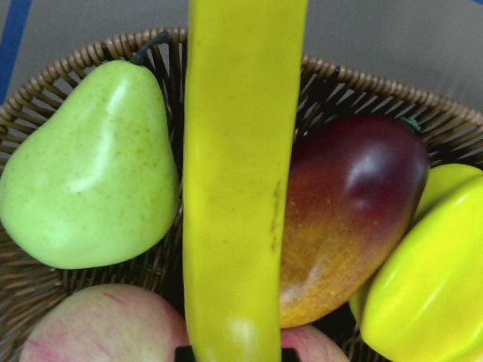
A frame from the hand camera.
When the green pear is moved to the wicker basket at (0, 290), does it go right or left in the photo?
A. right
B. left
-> B
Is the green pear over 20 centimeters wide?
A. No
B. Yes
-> A
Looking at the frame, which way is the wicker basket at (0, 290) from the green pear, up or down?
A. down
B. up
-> A
